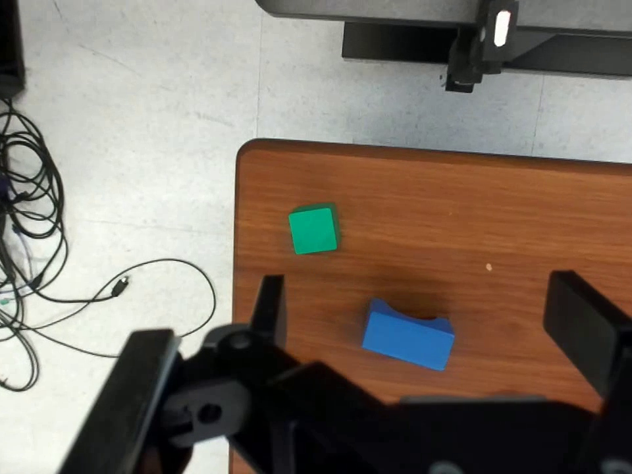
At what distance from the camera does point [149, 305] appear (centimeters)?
131.0 centimeters
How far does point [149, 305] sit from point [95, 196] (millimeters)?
314 millimeters
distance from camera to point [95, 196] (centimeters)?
126.8 centimeters
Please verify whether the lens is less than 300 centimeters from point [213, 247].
Yes
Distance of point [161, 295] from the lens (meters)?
1.298 meters
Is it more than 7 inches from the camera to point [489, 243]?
Yes
